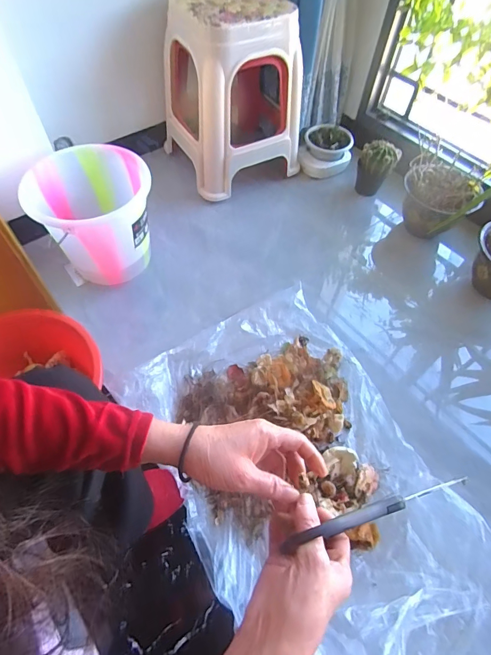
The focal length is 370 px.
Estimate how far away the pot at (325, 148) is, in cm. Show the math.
Edge pixels: (297, 153), (351, 153)
Physical size ≈ 19.9 cm
Size in pixels = 351 - 297 = 54 px
Depth = focal length × physical size / size in pixels = 370 × 19.9 / 54 = 136.4 cm
